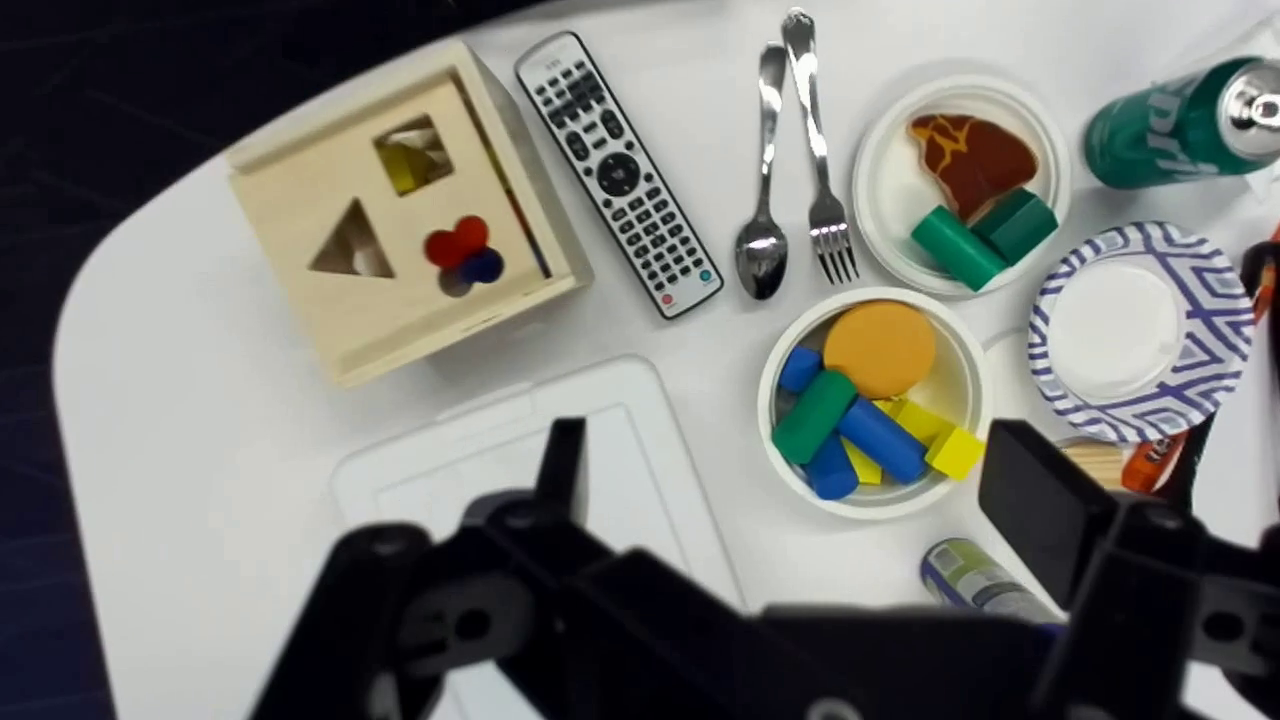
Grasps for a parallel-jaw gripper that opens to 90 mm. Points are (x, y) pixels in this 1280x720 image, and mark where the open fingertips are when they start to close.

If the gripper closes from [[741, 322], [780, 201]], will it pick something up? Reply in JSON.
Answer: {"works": true}

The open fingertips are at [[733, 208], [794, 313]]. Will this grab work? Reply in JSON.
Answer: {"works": false, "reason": "blocked"}

